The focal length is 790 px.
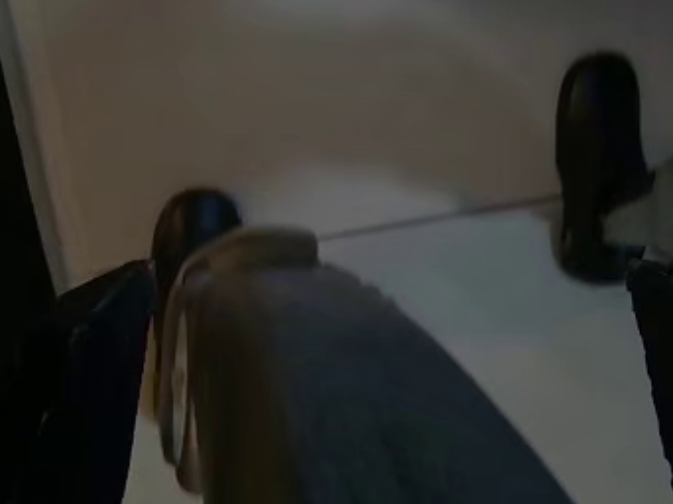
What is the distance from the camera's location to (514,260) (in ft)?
2.130

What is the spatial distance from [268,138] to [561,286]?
27.8 cm

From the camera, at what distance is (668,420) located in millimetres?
99

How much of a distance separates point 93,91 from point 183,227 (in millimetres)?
114

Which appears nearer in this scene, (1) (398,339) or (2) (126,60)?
(1) (398,339)

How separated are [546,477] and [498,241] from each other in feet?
1.652

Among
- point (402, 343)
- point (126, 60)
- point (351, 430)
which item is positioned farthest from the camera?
point (126, 60)

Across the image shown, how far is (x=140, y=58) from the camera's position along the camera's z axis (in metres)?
0.550

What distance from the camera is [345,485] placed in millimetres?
135

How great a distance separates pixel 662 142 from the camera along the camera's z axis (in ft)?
2.130

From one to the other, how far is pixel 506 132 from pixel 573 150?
0.056 metres

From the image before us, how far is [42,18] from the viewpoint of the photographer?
0.529 m

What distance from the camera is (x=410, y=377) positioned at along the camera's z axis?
169 millimetres

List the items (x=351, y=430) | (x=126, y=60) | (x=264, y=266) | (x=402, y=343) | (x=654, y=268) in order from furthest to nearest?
(x=126, y=60) → (x=264, y=266) → (x=402, y=343) → (x=351, y=430) → (x=654, y=268)

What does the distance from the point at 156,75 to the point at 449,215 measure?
9.83 inches

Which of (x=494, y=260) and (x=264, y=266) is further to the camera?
(x=494, y=260)

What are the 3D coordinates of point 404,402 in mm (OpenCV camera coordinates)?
(14, 30, 159)

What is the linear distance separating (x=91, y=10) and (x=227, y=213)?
0.558 feet

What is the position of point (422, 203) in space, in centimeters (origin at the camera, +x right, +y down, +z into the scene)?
(6.9, -3.9, 62.1)

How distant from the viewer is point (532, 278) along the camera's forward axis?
0.656 m

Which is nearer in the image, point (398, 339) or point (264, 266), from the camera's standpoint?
point (398, 339)

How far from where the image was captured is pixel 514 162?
62.9cm

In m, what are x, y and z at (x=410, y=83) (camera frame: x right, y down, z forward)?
(0.057, -0.130, 0.596)
